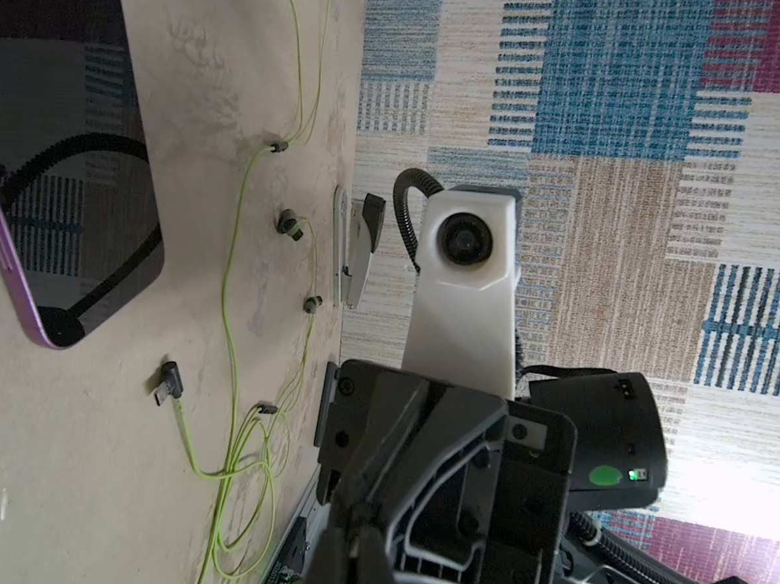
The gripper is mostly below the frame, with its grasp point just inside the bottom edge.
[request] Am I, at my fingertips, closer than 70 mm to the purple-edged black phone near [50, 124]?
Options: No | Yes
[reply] No
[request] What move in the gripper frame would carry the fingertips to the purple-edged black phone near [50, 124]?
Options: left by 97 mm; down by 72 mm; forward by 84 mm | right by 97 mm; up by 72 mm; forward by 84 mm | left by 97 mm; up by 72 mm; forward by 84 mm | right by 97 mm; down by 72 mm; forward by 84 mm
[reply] left by 97 mm; up by 72 mm; forward by 84 mm
